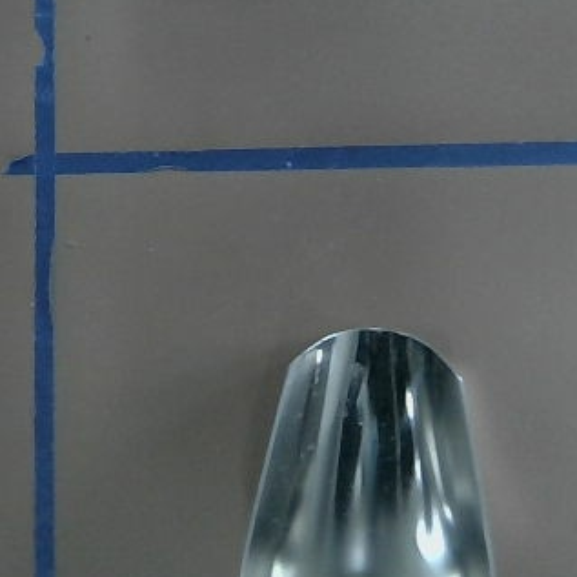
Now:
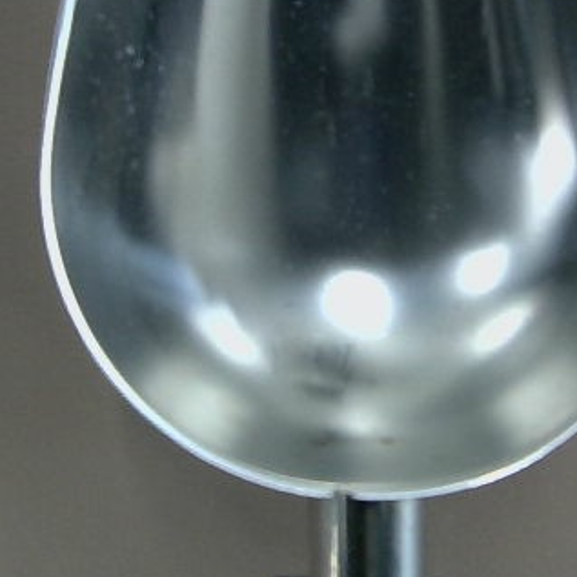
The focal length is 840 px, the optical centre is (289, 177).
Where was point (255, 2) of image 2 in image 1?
[313, 511]
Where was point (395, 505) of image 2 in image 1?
out of view
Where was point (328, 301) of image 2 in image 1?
out of view
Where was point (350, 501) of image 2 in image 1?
out of view
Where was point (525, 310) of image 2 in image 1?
out of view
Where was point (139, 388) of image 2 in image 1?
out of view
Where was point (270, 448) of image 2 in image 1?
out of view
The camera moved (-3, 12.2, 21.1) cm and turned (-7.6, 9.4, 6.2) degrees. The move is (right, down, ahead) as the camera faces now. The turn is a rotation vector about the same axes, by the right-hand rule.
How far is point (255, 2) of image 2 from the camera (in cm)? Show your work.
Match in image 1: (313, 511)
Lens distortion: small
Corrected for the turn = (313, 511) rotated by (7.6, -9.4, -6.2) degrees = (205, 392)
Disparity in y = 392 - 2 = 390 px
Pixels from centre = 392 - 177 = 215 px
Depth = (focal length * move down - pixels from centre * move ahead) / disparity = (840 * 12.2 - 215 * 21.1) / 390 = (10248 - 4536.5) / 390 = 5711.5 / 390 = 14.6 cm
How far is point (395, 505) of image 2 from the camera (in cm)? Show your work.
Match in image 1: out of view, so can't triangulate
Estimated depth: about 11.7 cm
